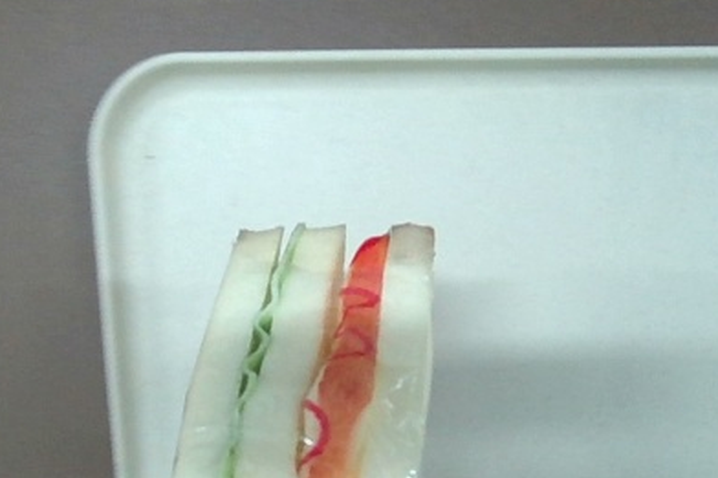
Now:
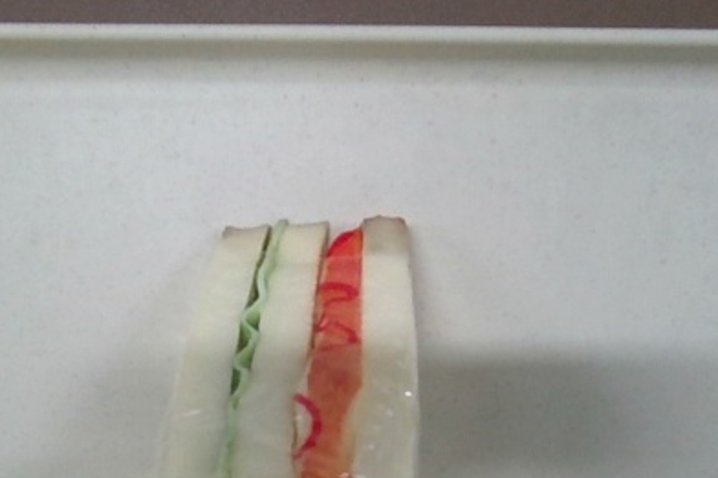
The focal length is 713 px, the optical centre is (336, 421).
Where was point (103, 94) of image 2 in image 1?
[287, 98]
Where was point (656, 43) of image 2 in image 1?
[680, 55]
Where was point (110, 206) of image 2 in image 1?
[290, 177]
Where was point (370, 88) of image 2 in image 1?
[476, 90]
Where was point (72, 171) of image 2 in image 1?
[263, 153]
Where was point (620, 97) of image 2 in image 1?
[653, 93]
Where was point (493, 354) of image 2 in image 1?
[561, 280]
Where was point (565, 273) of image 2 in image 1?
[613, 220]
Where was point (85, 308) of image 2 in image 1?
hidden
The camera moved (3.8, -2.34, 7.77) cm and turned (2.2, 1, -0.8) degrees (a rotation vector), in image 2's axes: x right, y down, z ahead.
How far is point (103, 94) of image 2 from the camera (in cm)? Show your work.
Same point in image 1: (287, 98)
Lens distortion: small
Corrected for the turn = (287, 98) rotated by (-2.2, -1, 0.8) degrees = (280, 129)
Parallax in x = 280 - 103 = 177 px
Pixels from centre = 280 - 336 = -56 px
Depth = (focal length · move right - pixels from centre · move ahead) / parallax = (713 · 3.8 - (-56) · 7.77) / 177 = (2709.4 - (-435.12)) / 177 = 3144.52 / 177 = 17.8 cm
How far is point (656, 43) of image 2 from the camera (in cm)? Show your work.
Same point in image 1: (680, 55)
Lens distortion: small
Corrected for the turn = (680, 55) rotated by (-2.2, -1, 0.8) degrees = (663, 96)
Parallax in y = 96 - 43 = 53 px
Pixels from centre = 96 - 421 = -325 px
Depth = (focal length · move down - pixels from centre · move ahead) / parallax = (713 · (-2.34) - (-325) · 7.77) / 53 = (-1668.42 - (-2525.25)) / 53 = 856.83 / 53 = 16.2 cm
